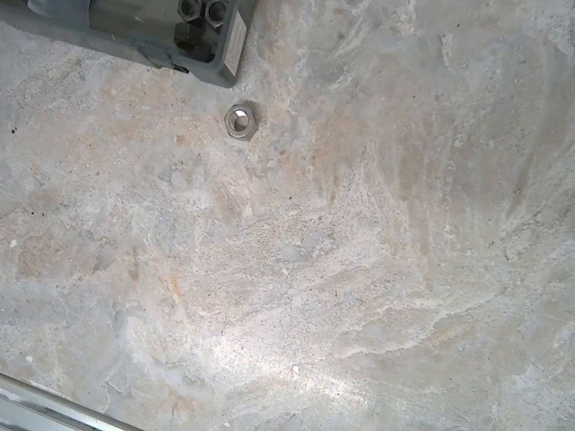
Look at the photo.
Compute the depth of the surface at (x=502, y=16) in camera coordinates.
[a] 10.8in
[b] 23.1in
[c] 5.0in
[a]

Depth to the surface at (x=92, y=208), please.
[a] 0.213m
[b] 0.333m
[b]

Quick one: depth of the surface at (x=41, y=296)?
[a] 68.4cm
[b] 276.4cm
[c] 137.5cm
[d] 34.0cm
[d]

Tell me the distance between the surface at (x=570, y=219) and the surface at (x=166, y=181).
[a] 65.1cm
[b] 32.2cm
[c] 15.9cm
[b]

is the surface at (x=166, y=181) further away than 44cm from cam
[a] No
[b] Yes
[a]

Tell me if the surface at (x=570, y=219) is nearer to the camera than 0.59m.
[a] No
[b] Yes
[b]

